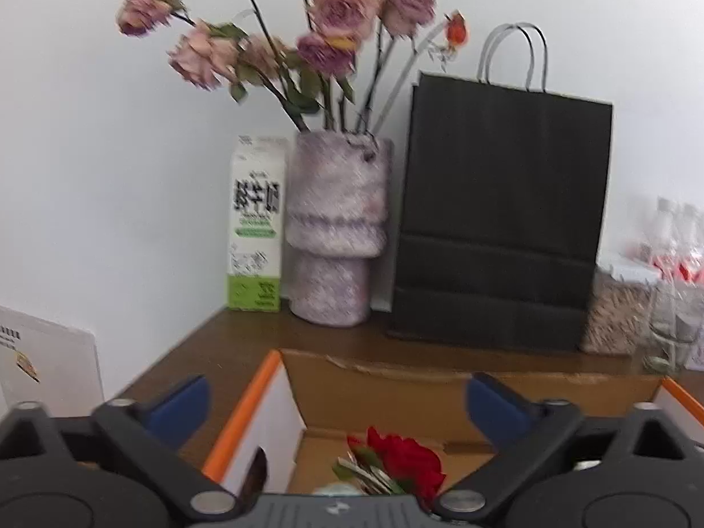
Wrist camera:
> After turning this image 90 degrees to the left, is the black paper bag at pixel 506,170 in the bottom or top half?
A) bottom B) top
B
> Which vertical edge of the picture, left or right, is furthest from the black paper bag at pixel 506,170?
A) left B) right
A
